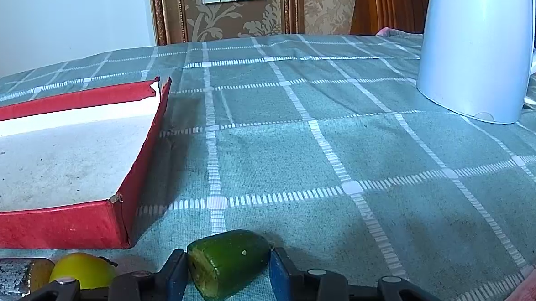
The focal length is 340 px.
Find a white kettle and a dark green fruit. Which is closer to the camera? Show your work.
White kettle: at (478, 63), depth ≈ 27.5 cm
Dark green fruit: at (227, 260), depth ≈ 14.7 cm
Depths: 14.7 < 27.5
Answer: dark green fruit
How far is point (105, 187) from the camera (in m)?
0.236
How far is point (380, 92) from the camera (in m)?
0.359
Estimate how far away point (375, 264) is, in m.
0.164
